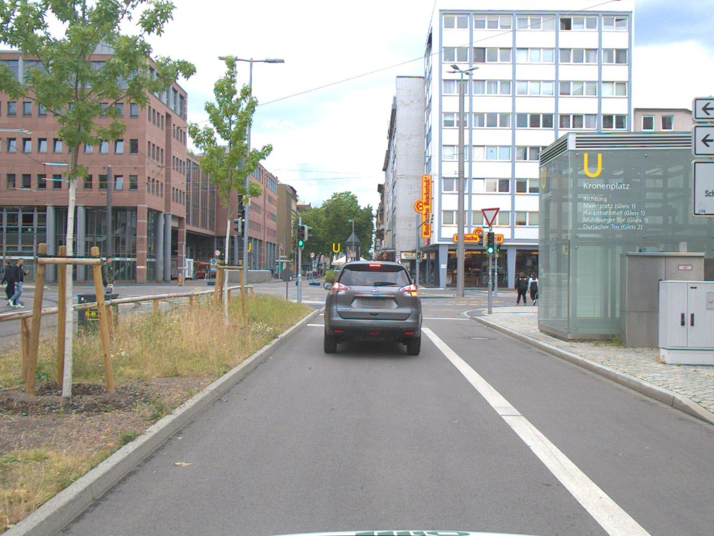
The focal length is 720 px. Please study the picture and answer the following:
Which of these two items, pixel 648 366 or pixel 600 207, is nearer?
pixel 648 366

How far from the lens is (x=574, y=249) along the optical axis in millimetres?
15679

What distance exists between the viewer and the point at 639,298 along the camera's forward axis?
47.7 feet

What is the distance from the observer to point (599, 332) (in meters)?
15.7

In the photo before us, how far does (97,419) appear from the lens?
22.6 ft

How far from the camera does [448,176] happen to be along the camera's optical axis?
213ft

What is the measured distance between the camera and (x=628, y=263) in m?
14.6

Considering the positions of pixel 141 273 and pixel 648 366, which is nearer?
pixel 648 366

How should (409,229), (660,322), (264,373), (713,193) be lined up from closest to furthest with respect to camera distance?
1. (264,373)
2. (713,193)
3. (660,322)
4. (409,229)

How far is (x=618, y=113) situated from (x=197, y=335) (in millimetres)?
60610

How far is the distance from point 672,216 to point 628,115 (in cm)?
5325

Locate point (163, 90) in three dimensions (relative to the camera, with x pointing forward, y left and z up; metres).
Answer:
(8.23, 2.20, 1.93)

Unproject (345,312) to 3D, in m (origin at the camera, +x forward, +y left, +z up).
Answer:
(12.49, 0.20, -0.74)

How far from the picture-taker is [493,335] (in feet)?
61.1

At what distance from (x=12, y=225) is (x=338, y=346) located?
66.8 m

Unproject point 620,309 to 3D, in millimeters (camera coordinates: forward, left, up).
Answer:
(15656, -5780, -870)

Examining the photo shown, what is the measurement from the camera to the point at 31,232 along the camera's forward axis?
67.7 meters

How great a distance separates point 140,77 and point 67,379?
11.0 feet

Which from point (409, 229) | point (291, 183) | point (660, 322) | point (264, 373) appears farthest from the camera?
point (409, 229)

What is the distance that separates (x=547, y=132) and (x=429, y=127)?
1305 cm

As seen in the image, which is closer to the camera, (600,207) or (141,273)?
(600,207)

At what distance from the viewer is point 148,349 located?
34.7 ft

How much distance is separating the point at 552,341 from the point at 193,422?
1066 centimetres
